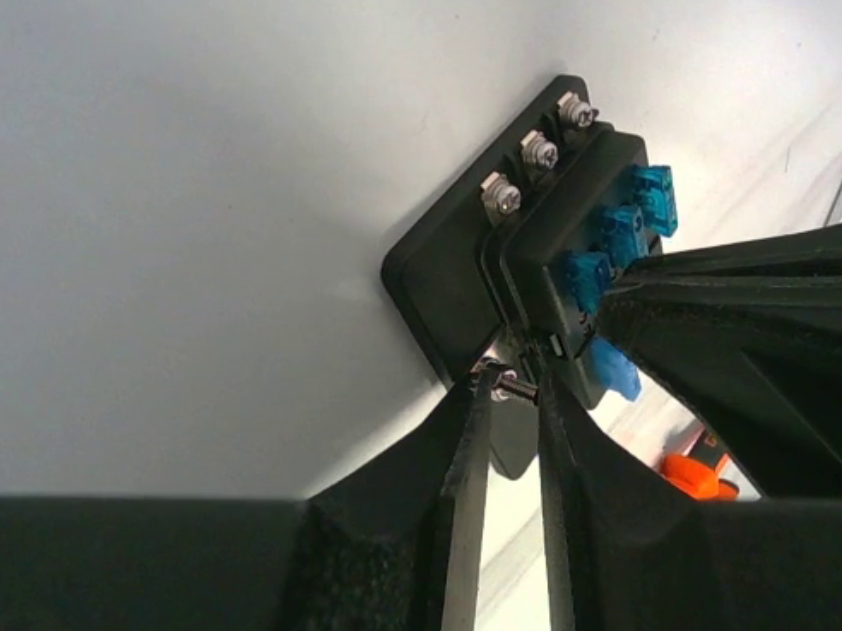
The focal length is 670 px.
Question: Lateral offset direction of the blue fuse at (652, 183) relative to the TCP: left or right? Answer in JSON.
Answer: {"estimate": "right"}

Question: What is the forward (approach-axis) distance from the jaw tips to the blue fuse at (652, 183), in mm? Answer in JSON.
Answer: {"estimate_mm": 34}

